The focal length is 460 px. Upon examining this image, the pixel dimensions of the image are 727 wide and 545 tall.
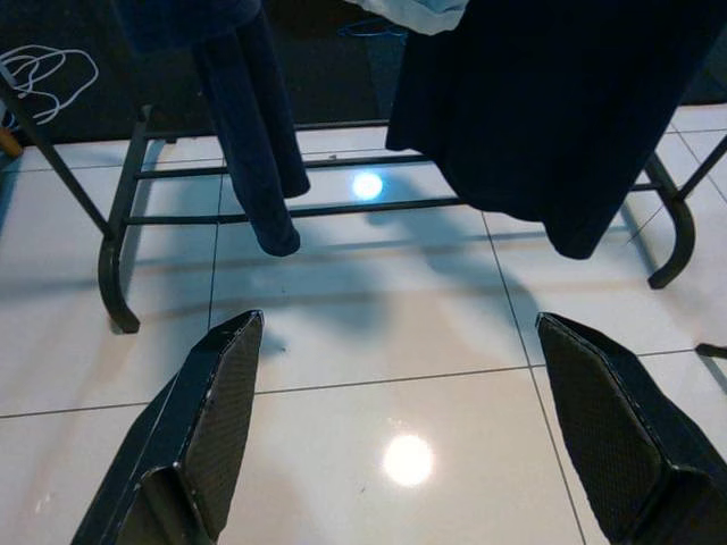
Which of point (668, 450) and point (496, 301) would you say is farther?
point (496, 301)

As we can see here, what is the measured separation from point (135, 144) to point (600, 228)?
2.711ft

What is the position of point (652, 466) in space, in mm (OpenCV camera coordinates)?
(44, 30, 68)

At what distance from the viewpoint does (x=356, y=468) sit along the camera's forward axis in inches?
27.66

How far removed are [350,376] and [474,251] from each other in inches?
14.27

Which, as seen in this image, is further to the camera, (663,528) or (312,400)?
(312,400)

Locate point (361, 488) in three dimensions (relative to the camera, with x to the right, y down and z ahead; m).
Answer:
(0.002, 0.340, 0.688)

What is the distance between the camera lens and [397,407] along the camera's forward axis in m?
0.754

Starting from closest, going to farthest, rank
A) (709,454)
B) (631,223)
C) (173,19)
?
(709,454) < (173,19) < (631,223)

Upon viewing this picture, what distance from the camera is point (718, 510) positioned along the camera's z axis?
0.211 ft

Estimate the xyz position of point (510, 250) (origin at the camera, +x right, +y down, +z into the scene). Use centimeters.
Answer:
(30.8, -2.9, 93.4)

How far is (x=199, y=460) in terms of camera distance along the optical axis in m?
0.071

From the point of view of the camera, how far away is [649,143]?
485 mm

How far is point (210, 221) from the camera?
809 millimetres

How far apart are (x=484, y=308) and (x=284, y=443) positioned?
42.9 cm

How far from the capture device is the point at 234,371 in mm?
89

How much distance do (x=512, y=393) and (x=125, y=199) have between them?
75.9 cm

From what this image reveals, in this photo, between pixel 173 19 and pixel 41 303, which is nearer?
pixel 173 19

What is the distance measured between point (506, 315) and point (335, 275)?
0.330m

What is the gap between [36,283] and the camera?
2.856 feet

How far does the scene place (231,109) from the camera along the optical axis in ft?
1.286

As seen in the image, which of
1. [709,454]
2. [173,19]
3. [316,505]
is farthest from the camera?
[316,505]

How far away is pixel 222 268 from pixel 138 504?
0.859 m
